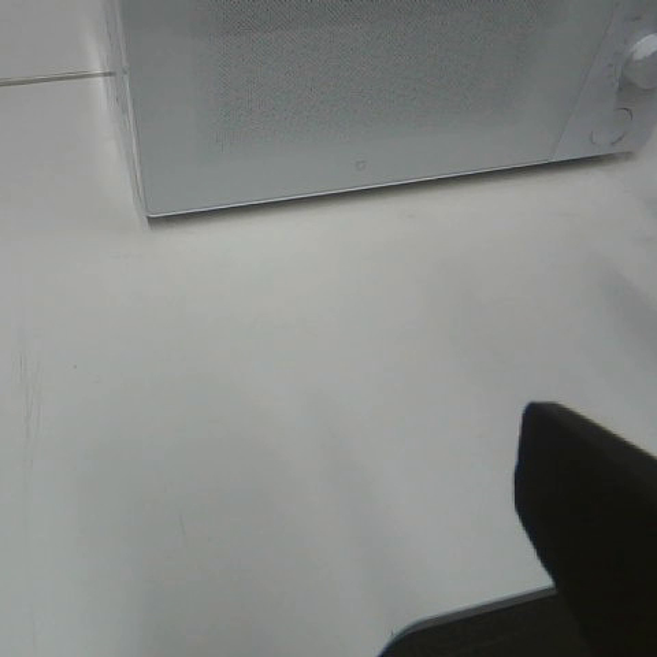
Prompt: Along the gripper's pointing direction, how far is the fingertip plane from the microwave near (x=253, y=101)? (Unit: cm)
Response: around 39.0 centimetres

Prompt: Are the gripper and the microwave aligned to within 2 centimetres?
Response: no

